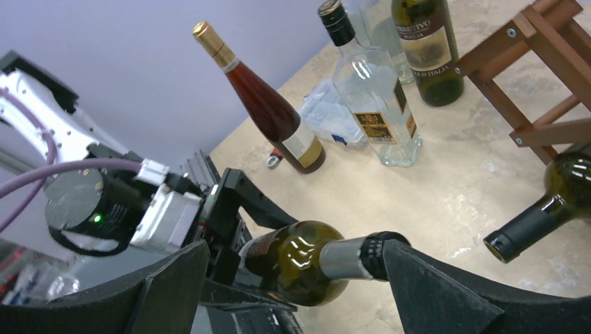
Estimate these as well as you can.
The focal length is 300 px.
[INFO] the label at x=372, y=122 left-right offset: Right: 10.9 cm
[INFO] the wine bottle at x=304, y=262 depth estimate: 24.2 cm
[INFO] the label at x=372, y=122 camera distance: 43.3 cm
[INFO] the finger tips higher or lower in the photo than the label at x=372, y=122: Lower
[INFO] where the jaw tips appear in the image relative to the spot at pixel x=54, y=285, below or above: Above
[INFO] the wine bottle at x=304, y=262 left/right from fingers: Right: 0.6 cm
